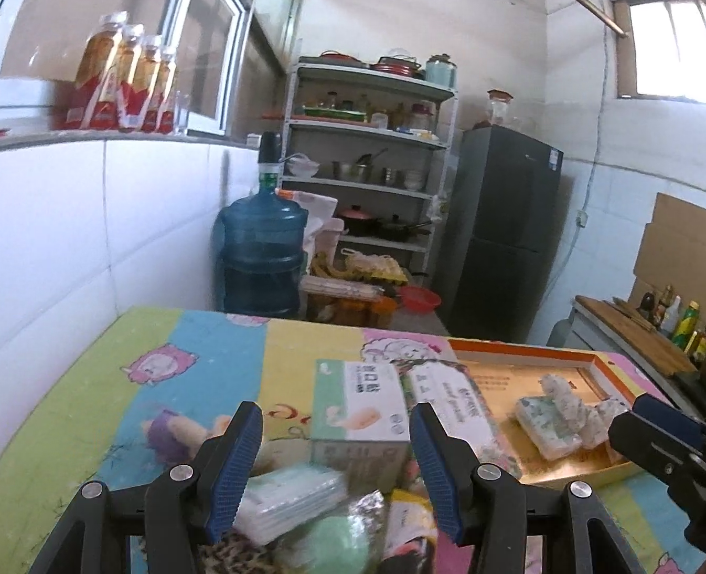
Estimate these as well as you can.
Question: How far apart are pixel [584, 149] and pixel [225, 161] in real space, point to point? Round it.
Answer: 2.16 m.

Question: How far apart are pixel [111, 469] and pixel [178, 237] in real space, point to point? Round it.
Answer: 0.56 m.

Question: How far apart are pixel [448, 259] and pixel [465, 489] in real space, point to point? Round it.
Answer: 2.19 m.

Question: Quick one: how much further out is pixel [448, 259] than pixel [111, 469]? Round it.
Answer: 1.98 m.

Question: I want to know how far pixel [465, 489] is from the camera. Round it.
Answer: 0.07 m.

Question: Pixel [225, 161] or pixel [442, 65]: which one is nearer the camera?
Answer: Pixel [225, 161].

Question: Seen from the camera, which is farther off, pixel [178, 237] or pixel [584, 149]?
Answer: Pixel [584, 149].

